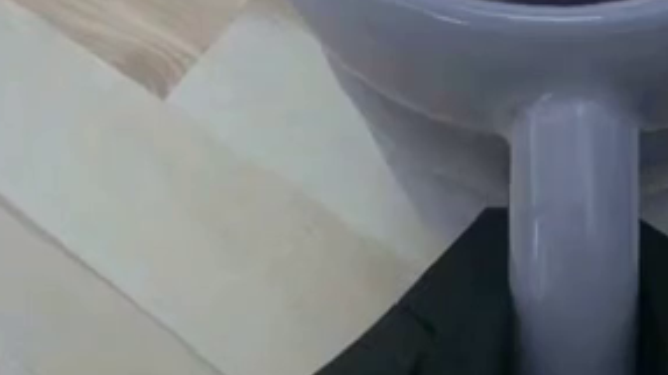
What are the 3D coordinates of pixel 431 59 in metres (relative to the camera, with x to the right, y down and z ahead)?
(0.011, -0.014, 0.083)

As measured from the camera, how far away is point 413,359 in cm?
6.5

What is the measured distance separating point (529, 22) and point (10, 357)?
16.9 cm

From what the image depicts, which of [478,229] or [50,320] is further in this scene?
[50,320]

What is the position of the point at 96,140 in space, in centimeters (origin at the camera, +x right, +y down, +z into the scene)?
(-6.3, -1.3, 21.9)

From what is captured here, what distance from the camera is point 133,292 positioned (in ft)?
0.66

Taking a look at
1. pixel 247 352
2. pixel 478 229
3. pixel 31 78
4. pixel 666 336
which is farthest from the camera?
pixel 31 78

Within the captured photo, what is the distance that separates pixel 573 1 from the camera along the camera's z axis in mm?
155

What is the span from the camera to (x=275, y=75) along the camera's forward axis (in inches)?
8.30

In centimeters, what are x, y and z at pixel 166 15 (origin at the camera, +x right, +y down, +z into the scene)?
(-4.7, -5.0, 22.7)

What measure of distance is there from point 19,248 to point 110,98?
44 mm

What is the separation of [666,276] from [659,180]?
0.03 meters

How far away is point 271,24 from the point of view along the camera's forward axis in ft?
0.71

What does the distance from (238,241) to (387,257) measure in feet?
0.12

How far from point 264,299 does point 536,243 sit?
0.396ft

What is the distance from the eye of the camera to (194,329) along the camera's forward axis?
0.19 meters

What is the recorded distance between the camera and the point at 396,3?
8.2cm

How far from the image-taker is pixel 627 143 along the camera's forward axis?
78mm

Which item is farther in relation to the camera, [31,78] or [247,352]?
[31,78]

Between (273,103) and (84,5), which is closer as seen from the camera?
(273,103)

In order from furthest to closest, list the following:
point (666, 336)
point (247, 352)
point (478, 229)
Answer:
point (247, 352), point (478, 229), point (666, 336)

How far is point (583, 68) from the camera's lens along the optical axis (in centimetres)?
7.8

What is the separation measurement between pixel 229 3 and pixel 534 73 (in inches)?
6.24
